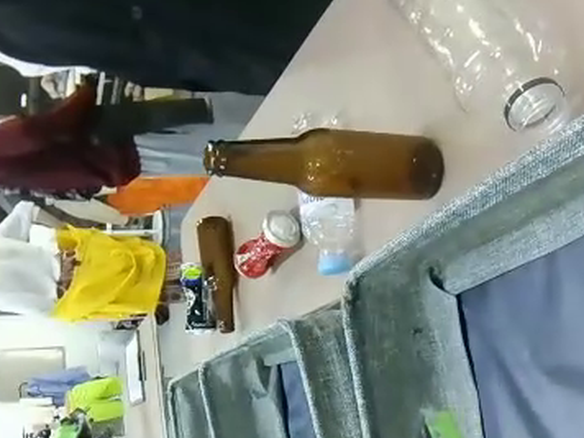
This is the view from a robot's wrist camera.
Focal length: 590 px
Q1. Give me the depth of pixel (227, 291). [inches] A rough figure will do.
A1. 37in

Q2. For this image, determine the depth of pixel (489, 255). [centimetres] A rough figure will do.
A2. 41cm

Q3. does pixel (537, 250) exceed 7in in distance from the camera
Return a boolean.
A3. True

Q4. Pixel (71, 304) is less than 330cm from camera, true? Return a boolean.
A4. True

